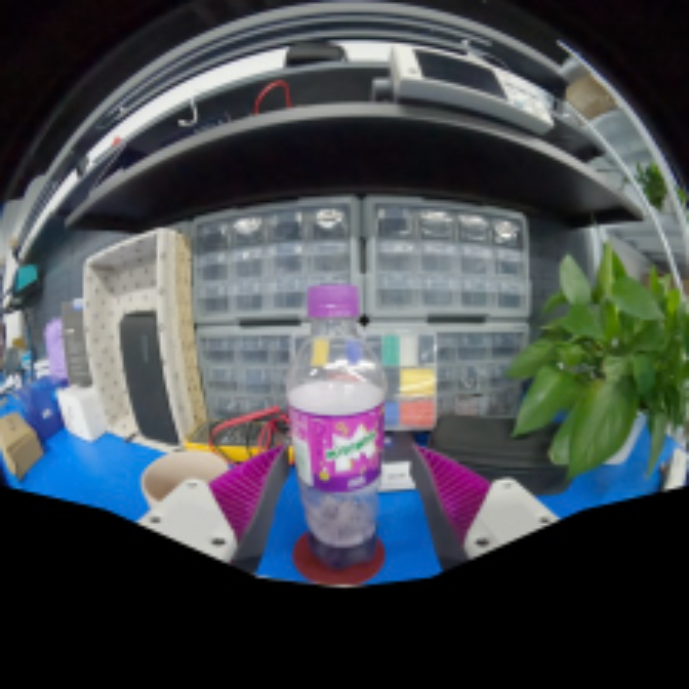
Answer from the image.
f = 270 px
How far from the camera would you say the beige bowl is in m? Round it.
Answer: 0.21 metres or so.
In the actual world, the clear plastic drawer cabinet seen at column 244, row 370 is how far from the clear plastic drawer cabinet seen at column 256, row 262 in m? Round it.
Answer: 0.17 metres or so.
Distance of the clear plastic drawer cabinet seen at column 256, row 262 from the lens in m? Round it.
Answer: The clear plastic drawer cabinet seen at column 256, row 262 sits about 0.38 metres away.
